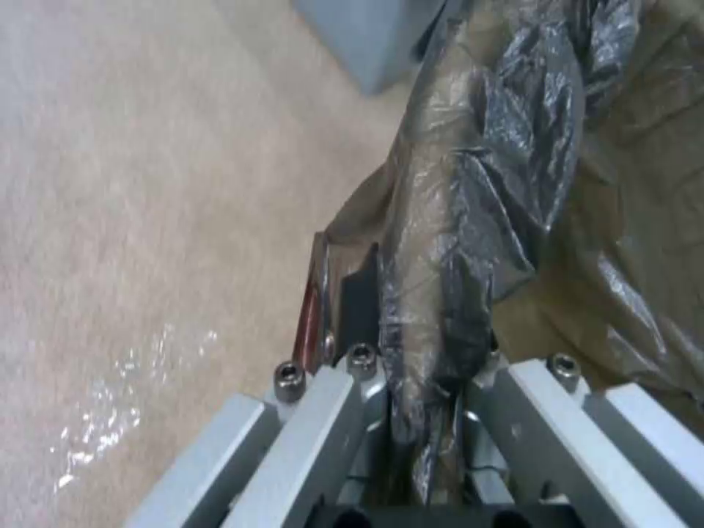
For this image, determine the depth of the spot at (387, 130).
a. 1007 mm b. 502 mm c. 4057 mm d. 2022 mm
b.
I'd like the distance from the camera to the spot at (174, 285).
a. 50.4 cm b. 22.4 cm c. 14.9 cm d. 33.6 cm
d.
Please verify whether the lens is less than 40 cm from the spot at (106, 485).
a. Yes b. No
a.
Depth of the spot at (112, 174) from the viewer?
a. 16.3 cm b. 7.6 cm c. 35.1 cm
c.
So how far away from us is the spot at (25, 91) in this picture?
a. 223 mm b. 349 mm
b.
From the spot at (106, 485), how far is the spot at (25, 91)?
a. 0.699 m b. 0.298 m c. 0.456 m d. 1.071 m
b.
